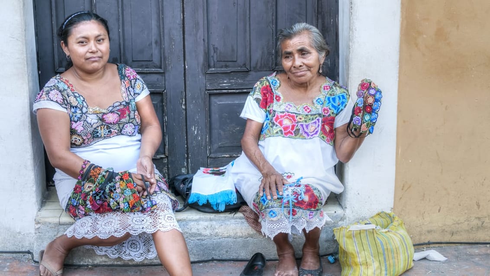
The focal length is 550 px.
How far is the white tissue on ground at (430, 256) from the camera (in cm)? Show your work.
Edges: (412, 257), (447, 258)
Real size ≈ 21.5 cm
Apparent size = √((447 - 412)² + (258 - 257)²) = 35 px
Depth = focal length · real size / apparent size = 550 · 21.5 / 35 = 337.9 cm
